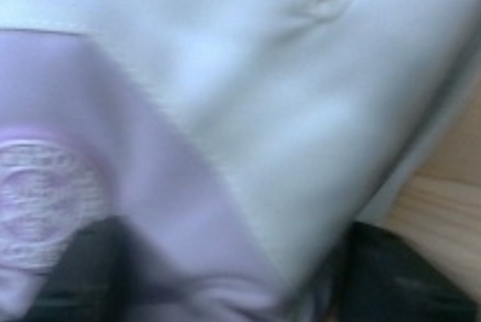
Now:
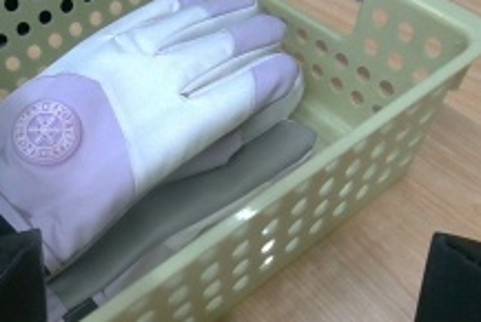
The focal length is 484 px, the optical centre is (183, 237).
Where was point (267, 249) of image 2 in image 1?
out of view
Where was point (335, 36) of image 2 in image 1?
out of view
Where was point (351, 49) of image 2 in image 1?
out of view
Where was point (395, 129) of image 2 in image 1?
out of view
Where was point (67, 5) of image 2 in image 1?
out of view
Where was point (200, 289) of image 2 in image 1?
out of view
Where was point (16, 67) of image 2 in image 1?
out of view
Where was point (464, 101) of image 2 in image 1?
out of view
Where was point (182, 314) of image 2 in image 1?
out of view
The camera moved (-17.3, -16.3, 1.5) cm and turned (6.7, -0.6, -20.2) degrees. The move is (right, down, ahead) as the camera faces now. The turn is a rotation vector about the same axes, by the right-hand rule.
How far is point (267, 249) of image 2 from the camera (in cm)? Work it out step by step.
In image 1: out of view, so can't triangulate
Estimated depth ≈ 20.1 cm
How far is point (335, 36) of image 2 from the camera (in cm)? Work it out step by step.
In image 1: out of view, so can't triangulate
Estimated depth ≈ 25.1 cm
